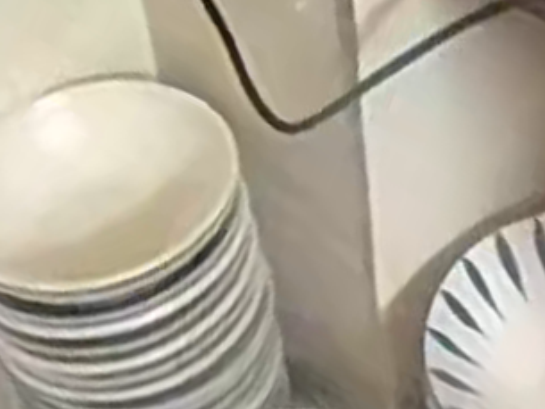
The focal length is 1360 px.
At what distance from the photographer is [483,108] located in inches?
30.09

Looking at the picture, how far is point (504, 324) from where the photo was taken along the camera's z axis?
816mm

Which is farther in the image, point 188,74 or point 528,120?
point 188,74

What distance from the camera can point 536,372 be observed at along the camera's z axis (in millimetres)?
821

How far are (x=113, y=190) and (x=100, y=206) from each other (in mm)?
12

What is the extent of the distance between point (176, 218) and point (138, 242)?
0.027 m

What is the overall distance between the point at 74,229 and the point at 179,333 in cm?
9.0

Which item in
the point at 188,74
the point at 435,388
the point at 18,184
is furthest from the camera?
the point at 188,74

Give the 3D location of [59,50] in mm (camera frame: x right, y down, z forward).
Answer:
(-149, -109, 976)

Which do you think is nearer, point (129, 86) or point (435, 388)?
point (435, 388)

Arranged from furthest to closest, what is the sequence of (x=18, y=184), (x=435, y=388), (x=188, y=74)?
(x=188, y=74)
(x=18, y=184)
(x=435, y=388)

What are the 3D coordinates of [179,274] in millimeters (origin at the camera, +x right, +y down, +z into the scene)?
(-54, 41, 810)

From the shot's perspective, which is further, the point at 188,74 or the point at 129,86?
the point at 188,74

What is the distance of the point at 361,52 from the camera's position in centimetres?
68.4

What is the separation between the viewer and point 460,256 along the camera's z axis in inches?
31.70

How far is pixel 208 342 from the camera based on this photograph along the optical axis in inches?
33.60

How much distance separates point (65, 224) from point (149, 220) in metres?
0.051

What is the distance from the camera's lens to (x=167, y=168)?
85.6 cm

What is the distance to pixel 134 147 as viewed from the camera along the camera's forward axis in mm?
850

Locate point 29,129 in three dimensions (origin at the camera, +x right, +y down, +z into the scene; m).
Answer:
(-0.145, -0.046, 0.837)

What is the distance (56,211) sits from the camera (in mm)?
842

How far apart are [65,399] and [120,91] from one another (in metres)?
0.187

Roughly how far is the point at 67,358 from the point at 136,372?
4.7 centimetres
